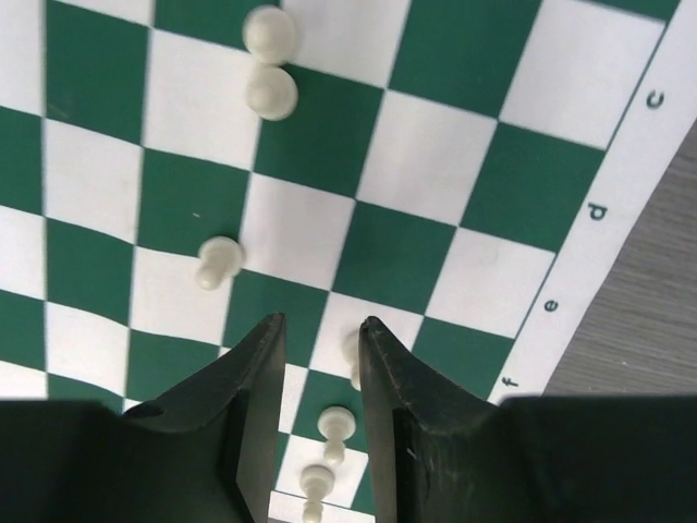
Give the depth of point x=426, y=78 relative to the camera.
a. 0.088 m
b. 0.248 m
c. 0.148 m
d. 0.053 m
c. 0.148 m

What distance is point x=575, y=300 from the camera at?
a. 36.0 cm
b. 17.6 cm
b. 17.6 cm

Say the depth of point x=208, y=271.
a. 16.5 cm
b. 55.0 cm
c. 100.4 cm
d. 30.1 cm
a. 16.5 cm

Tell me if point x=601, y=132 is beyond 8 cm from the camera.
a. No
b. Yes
b. Yes

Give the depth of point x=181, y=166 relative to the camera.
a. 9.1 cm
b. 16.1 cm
b. 16.1 cm

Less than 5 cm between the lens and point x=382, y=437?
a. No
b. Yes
a. No

